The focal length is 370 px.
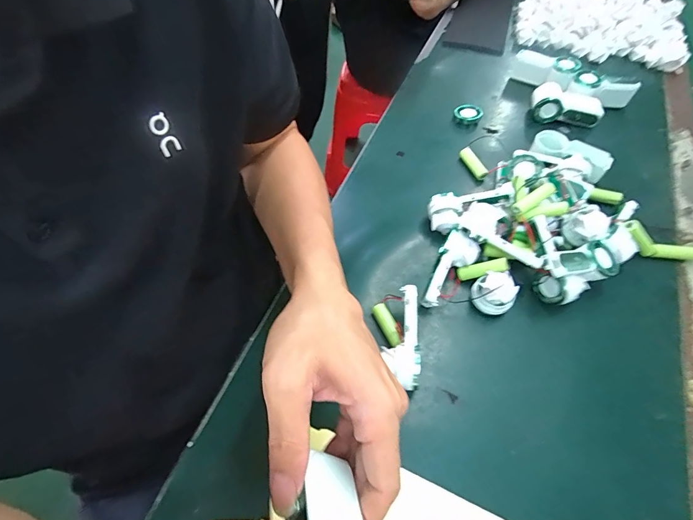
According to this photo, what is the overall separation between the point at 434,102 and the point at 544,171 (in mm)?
254

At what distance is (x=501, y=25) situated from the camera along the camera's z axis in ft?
2.564

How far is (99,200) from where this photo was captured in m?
0.216

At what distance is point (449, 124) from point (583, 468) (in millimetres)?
484

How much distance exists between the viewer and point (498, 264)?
0.393 m

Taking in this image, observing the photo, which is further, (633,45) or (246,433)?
(633,45)

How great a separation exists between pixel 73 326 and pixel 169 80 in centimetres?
17.1

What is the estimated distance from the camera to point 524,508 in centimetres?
30.0

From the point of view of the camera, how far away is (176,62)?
0.730 ft

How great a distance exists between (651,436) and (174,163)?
458mm

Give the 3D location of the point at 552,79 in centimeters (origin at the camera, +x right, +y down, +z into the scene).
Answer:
(34.4, -30.0, 61.3)

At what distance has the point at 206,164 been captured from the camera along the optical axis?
27.6 cm

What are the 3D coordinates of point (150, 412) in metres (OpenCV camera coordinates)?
(-0.172, 0.134, 0.327)

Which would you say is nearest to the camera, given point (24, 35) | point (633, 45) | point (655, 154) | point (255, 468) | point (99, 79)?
point (24, 35)

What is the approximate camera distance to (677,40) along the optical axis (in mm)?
721

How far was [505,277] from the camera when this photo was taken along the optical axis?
0.378 metres

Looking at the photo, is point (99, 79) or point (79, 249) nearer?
point (99, 79)

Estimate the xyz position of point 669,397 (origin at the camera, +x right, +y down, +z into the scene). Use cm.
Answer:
(31.1, 13.2, 35.6)

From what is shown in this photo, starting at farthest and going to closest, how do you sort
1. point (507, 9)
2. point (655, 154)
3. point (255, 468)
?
point (507, 9) → point (655, 154) → point (255, 468)

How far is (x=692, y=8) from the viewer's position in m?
1.051

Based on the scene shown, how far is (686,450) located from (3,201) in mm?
527

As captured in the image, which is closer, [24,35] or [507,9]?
[24,35]

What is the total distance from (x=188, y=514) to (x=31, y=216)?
25.2 centimetres
